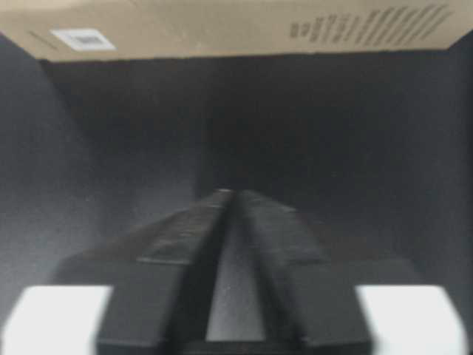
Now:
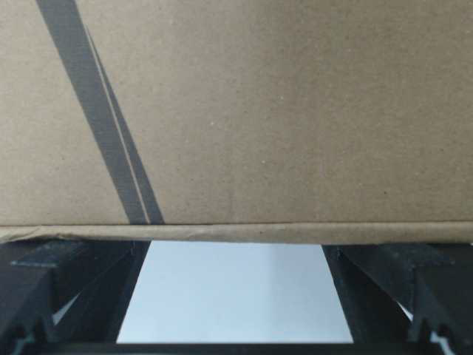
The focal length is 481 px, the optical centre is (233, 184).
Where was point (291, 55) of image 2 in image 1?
out of view
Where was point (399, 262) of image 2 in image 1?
moved
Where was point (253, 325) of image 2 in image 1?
out of view
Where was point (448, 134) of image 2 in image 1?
out of view
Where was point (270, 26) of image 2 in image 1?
out of view
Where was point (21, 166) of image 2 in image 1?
out of view
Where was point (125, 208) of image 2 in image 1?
out of view
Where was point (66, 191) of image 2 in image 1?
out of view
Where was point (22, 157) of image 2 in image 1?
out of view
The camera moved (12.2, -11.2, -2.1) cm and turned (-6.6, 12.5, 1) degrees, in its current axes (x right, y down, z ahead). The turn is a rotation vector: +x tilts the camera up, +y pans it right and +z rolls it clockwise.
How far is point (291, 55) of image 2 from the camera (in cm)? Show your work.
Same point in image 1: out of view, so can't triangulate
Estimated depth: about 8.9 cm
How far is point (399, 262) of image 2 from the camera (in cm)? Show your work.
Same point in image 1: it moved, so can't triangulate
Estimated depth: about 9.8 cm
